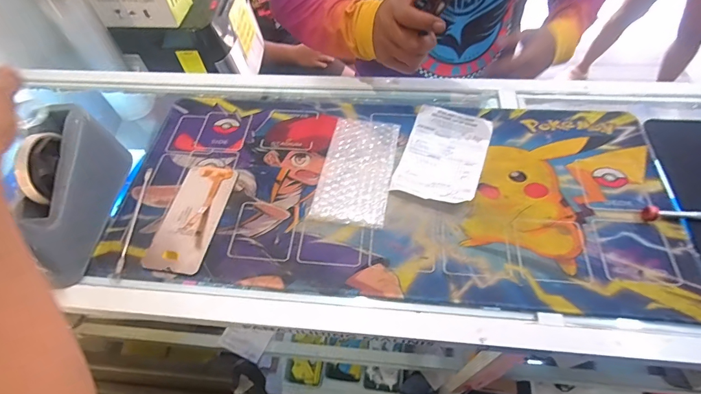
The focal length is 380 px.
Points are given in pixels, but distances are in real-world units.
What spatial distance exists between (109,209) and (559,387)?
3.529 feet

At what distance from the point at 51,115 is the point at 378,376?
90.9 cm

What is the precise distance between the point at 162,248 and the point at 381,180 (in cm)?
28.3

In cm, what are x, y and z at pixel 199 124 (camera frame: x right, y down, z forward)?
(-22.9, -11.0, 57.2)

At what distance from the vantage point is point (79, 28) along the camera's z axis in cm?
71.2

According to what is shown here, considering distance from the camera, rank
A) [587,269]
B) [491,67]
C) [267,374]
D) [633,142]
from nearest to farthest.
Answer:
[587,269], [633,142], [491,67], [267,374]

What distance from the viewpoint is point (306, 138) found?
546 mm

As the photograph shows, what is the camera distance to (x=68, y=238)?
16.99 inches

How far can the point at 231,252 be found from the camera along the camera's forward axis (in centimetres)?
44.7

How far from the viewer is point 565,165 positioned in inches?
19.44

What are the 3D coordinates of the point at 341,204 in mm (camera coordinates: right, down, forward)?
(-12, 9, 466)

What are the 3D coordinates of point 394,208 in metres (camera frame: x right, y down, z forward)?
(0.054, 0.015, 0.466)

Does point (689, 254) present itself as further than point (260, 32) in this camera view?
No

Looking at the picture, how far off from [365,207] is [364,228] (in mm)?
27

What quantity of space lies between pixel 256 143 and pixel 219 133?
0.064 m

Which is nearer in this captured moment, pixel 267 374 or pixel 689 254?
pixel 689 254

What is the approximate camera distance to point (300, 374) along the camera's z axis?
102.2cm

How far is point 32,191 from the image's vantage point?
415 mm

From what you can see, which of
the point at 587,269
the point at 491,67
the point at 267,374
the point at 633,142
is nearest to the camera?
the point at 587,269

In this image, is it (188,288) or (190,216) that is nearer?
(188,288)

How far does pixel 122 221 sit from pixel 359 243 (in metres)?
0.305

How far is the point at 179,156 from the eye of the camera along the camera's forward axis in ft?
1.761

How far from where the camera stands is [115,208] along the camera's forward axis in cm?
49.0
